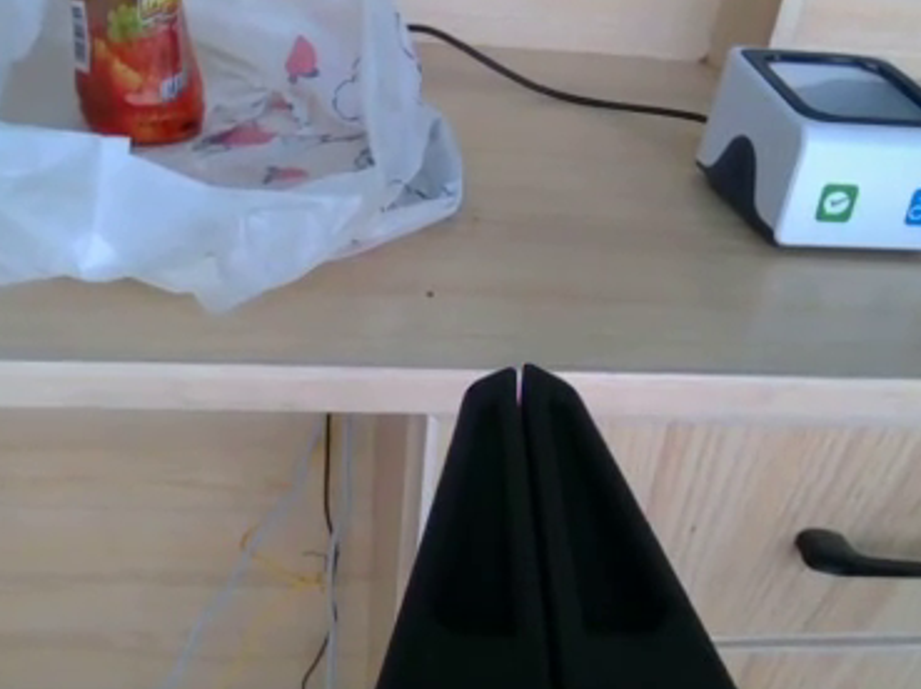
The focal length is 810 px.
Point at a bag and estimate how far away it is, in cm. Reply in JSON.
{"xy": [8, 198], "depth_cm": 24.2}
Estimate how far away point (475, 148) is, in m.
0.45
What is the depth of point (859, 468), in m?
0.31
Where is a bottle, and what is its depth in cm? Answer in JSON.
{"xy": [138, 76], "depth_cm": 40.3}
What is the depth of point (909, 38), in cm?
63.4
